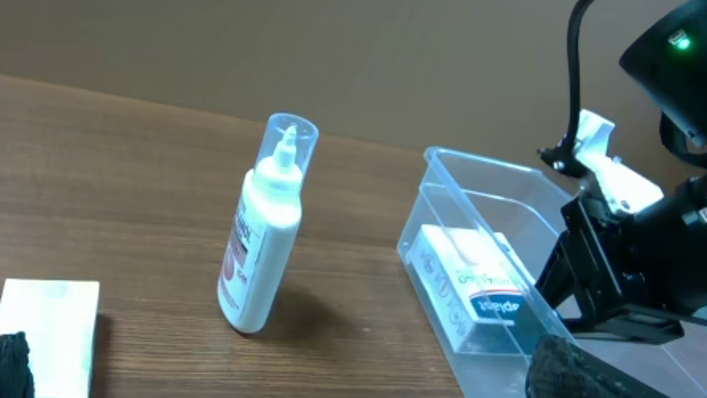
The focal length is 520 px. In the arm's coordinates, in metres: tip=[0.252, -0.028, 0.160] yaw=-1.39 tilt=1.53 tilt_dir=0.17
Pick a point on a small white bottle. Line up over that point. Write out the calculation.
Small white bottle: pixel (269, 210)
Spot straight below the gripper: below the picture
Offset right in the picture ≈ 0.014 m
Offset up in the picture ≈ 0.176 m
Picture right, in the arm's axes = (cos(yaw), sin(yaw)) = (cos(-1.39), sin(-1.39)) = (0.180, -0.984)
Picture up, in the arm's axes = (-sin(yaw), cos(yaw)) = (0.984, 0.180)
Move = offset right × picture right + offset up × picture up = 0.014 × (0.180, -0.984) + 0.176 × (0.984, 0.180) = (0.176, 0.018) m
Goal = tip + move = (0.252, -0.028) + (0.176, 0.018) = (0.428, -0.010) m
Distance to move = √(0.176² + 0.018²) = 0.177 m
Lined up already (within 0.02 m)? 0.177 ≥ 0.02, so no
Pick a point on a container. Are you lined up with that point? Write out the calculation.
Container: pixel (484, 195)
Spot straight below the gripper: below the picture
Offset right in the picture ≈ 0.215 m
Offset up in the picture ≈ 0.331 m
Picture right, in the arm's axes = (cos(yaw), sin(yaw)) = (cos(-1.39), sin(-1.39)) = (0.180, -0.984)
Picture up, in the arm's axes = (-sin(yaw), cos(yaw)) = (0.984, 0.180)
Move = offset right × picture right + offset up × picture up = 0.215 × (0.180, -0.984) + 0.331 × (0.984, 0.180) = (0.364, -0.152) m
Goal = tip + move = (0.252, -0.028) + (0.364, -0.152) = (0.616, -0.180) m
Distance to move = √(0.364² + (-0.152)²) = 0.394 m
Lined up (within 0.02 m)? 0.394 ≥ 0.02, so no
